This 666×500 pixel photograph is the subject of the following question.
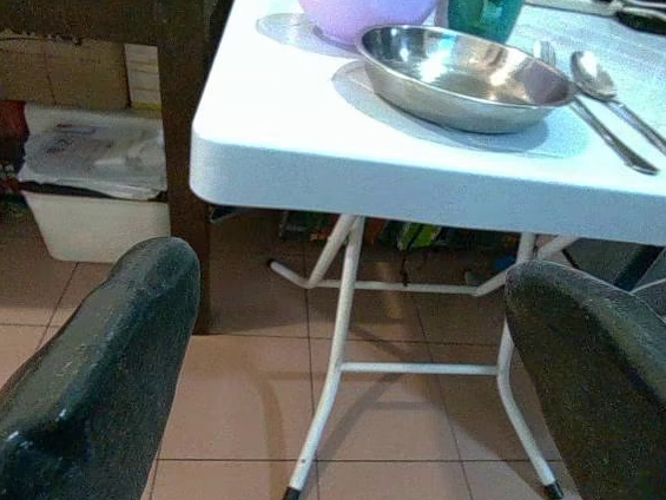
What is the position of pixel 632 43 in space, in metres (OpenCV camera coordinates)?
(0.414, -0.286, 0.669)

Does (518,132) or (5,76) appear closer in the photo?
(518,132)

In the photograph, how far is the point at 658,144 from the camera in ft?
1.191

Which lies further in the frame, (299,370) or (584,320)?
(299,370)

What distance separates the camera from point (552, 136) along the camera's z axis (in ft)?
1.126

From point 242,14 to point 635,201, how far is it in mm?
378

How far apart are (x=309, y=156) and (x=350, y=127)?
4.3cm

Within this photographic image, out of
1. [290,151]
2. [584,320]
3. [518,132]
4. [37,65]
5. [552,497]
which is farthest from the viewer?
[37,65]

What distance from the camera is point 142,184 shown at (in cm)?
100.9

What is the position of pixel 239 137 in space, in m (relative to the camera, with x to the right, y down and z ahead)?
(-0.052, -0.063, 0.267)

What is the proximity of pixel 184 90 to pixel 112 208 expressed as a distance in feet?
1.486

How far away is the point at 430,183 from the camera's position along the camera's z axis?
0.954 feet

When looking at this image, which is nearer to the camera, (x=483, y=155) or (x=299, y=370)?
(x=483, y=155)

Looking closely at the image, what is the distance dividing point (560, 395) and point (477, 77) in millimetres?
363

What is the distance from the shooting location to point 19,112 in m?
1.159

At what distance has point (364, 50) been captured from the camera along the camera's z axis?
12.90 inches

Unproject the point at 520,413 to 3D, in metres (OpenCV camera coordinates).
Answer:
(0.392, 0.343, 1.024)

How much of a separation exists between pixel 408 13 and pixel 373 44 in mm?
50

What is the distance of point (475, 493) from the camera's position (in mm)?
888

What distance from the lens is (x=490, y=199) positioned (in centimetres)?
30.0

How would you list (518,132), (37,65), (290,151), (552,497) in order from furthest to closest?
1. (37,65)
2. (552,497)
3. (518,132)
4. (290,151)

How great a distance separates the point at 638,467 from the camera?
6.5 centimetres

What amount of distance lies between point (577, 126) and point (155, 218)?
91.4 centimetres
